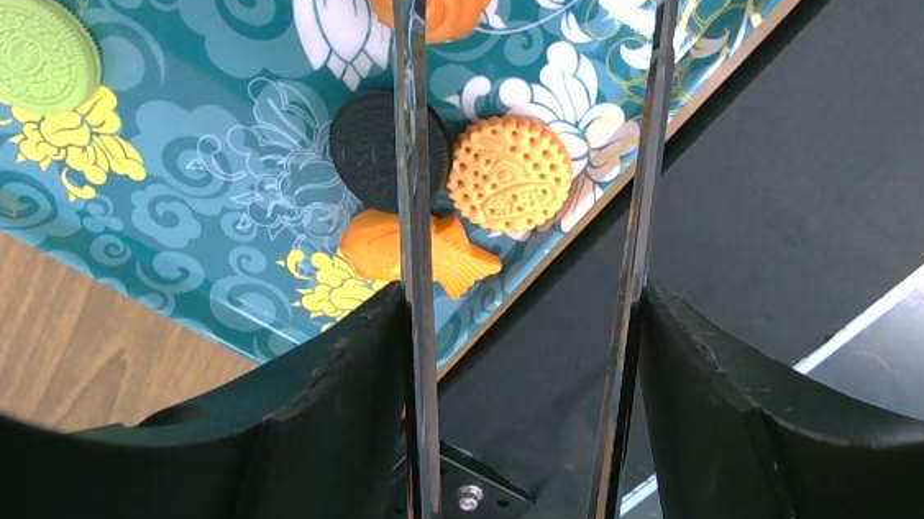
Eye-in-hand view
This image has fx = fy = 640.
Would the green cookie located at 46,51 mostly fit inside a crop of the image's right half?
no

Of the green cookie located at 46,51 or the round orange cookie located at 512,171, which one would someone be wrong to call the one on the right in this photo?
the green cookie

